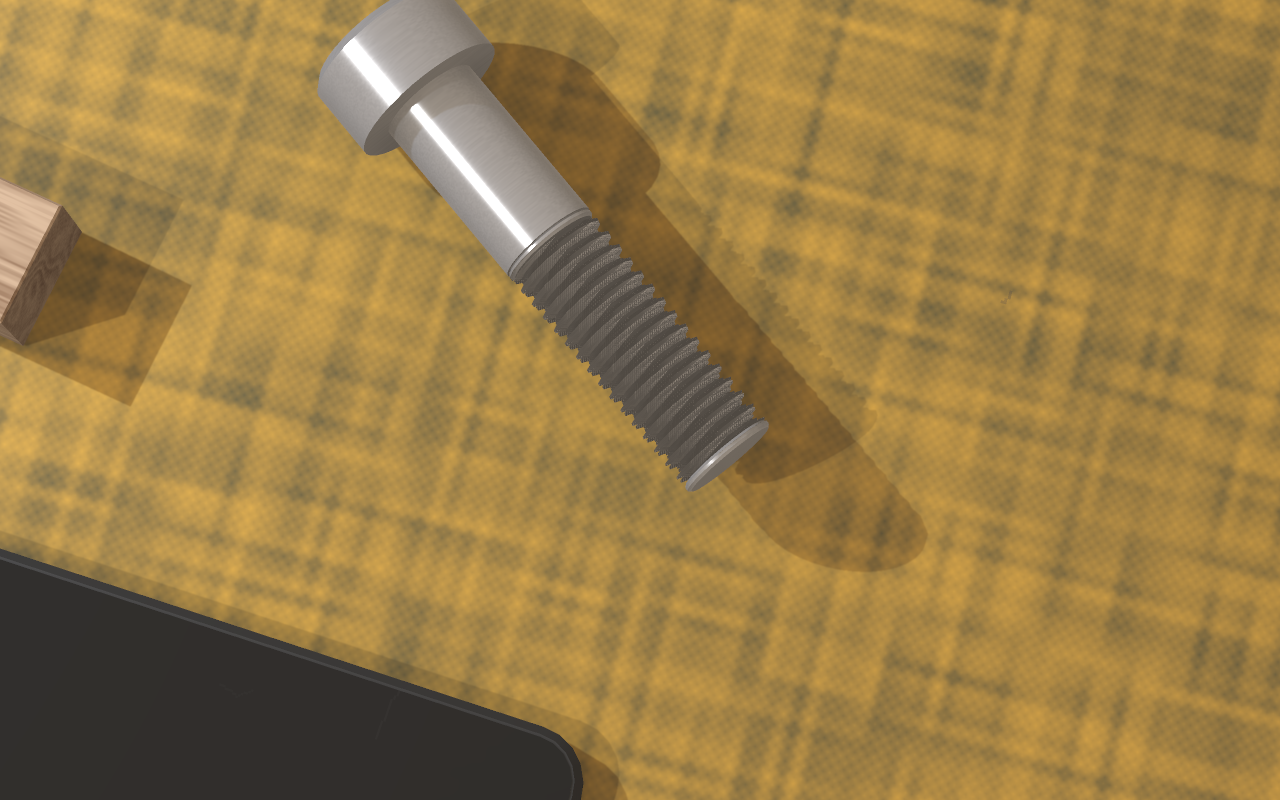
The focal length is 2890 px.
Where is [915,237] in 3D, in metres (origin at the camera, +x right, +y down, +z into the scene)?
(0.052, -0.031, 0.549)

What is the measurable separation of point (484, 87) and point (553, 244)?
34 mm

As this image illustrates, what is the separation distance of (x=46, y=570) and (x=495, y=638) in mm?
83

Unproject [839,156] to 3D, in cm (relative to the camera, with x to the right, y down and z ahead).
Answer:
(3.8, -4.6, 55.2)

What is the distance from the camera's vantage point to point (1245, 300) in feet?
1.796

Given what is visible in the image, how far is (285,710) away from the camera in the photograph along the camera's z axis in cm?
52.4

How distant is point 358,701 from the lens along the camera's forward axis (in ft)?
1.719

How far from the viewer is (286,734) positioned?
52.3 cm

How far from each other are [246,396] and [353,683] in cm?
5.9

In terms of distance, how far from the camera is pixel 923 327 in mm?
546

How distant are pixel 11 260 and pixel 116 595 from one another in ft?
0.210

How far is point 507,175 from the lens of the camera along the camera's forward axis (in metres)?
0.525

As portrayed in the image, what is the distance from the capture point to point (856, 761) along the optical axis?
531mm

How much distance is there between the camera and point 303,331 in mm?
545
